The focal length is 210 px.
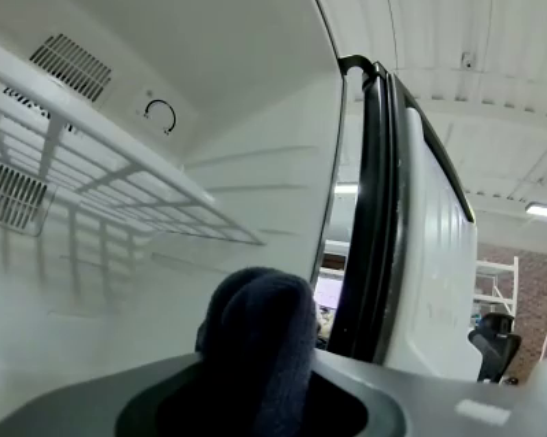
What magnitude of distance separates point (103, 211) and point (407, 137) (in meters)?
0.318

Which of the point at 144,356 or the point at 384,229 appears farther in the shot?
the point at 144,356

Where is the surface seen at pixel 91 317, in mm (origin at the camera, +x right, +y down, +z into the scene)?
(-203, 105, 163)

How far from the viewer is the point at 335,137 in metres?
0.184

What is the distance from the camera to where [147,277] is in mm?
206

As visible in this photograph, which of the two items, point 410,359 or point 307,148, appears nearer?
point 410,359

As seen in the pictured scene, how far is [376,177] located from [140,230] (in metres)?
0.253

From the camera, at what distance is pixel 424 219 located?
0.155 meters

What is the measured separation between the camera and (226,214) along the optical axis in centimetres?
12.1

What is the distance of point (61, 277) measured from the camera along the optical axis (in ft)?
0.464

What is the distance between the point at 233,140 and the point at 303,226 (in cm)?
13.8

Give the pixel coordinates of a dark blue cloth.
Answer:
(266, 366)

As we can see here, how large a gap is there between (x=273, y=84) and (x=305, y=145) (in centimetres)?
10.6

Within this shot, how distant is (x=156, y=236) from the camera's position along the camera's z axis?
22.4 cm

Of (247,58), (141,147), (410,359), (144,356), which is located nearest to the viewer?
(141,147)

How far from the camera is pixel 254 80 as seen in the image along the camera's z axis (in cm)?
23.1

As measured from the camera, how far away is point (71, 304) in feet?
0.483

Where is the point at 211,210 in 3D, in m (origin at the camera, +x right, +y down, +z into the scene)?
(-0.034, -0.005, 0.113)
